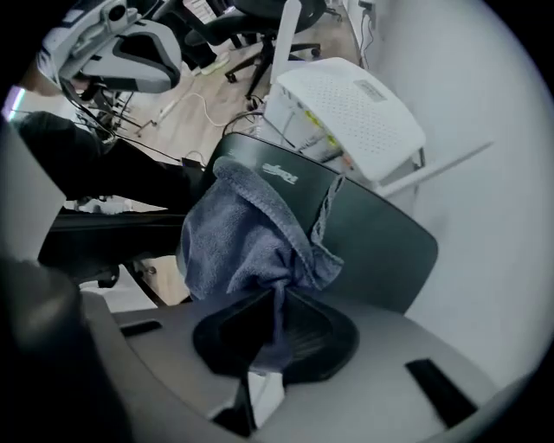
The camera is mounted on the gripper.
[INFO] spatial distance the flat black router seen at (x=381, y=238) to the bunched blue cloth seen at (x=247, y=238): 11.3 cm
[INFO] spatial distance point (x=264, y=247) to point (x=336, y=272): 6.6 cm
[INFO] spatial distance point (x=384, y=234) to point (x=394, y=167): 7.0 cm
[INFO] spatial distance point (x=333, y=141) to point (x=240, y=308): 16.5 cm
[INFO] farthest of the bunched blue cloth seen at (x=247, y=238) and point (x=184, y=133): point (x=184, y=133)
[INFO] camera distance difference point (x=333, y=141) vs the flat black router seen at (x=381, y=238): 2.9 cm
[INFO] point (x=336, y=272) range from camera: 10.4 cm
